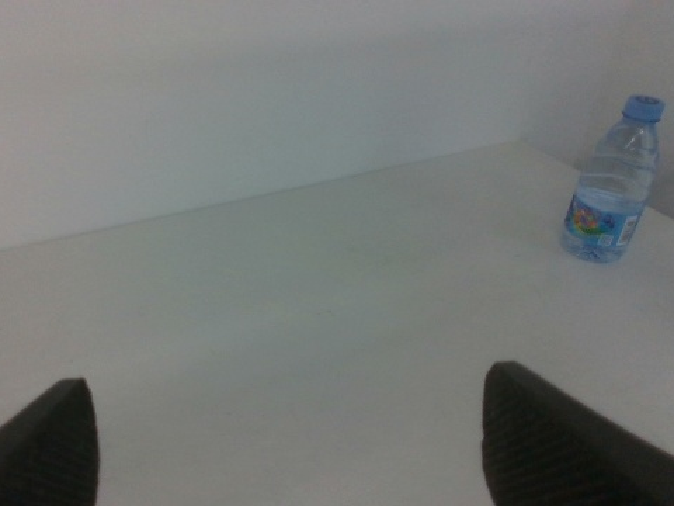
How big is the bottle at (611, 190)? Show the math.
Physical size ≈ 16.3 cm
Edge pixels: (588, 259), (645, 96)
Apparent size = √((645 - 588)² + (259 - 96)²) = 173 px
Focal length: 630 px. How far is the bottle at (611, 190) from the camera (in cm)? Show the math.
Distance from the camera = focal length · physical size / apparent size = 630 · 16.3 / 173 = 59.4 cm
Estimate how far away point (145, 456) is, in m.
0.442
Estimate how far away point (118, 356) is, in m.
0.529
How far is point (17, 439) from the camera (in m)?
0.092
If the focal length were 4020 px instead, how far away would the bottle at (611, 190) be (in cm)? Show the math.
Distance from the camera = focal length · physical size / apparent size = 4020 · 16.3 / 173 = 378.8 cm
